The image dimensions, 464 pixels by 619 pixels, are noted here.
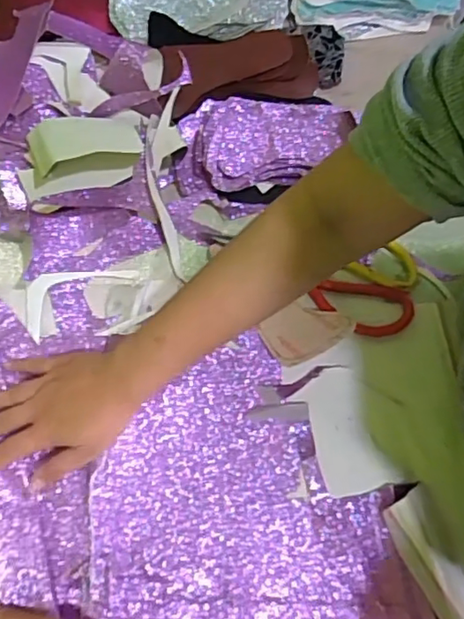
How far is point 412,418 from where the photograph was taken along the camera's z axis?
566 millimetres

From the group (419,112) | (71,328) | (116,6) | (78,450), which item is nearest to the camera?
(419,112)

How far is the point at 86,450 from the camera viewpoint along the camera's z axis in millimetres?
489

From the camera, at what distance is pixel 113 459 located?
0.526 meters

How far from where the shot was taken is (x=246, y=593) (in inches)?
20.11

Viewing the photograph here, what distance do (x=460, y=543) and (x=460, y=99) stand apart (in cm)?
36.8

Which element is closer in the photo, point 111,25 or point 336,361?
point 336,361

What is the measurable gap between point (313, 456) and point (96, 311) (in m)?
0.231

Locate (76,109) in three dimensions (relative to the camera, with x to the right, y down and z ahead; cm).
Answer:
(-16.9, -21.6, 59.6)

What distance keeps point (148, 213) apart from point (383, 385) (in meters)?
0.277

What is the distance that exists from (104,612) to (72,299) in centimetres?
25.3

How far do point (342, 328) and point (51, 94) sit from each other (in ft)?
1.252

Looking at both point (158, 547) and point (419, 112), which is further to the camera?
point (158, 547)

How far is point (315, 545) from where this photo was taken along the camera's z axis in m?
0.525

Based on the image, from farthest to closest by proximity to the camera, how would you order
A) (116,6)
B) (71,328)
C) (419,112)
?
(116,6), (71,328), (419,112)

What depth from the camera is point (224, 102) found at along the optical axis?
613mm

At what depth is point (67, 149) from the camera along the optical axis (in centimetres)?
52.7

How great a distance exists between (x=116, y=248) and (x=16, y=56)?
0.800 ft

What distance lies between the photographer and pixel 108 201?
1.881 feet

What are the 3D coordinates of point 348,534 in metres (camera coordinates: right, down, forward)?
(0.091, 0.175, 0.528)

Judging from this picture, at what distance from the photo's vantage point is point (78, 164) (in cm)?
54.8

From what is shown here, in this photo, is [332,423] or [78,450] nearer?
[78,450]

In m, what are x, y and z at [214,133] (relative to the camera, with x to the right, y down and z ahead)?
(-0.018, -0.187, 0.597)
